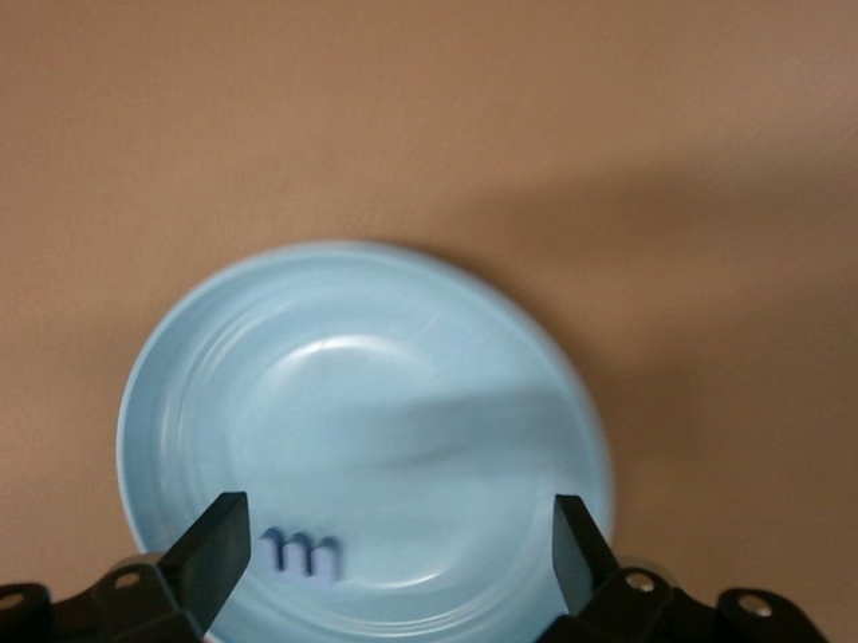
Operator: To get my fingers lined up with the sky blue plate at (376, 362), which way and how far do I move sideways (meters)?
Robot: Left 0.013 metres
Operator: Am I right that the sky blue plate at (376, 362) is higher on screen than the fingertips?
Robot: Yes
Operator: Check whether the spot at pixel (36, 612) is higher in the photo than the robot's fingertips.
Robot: No
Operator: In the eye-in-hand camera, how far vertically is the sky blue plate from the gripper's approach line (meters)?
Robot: Up 0.044 metres
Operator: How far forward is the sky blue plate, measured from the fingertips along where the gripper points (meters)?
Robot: 0.051 metres
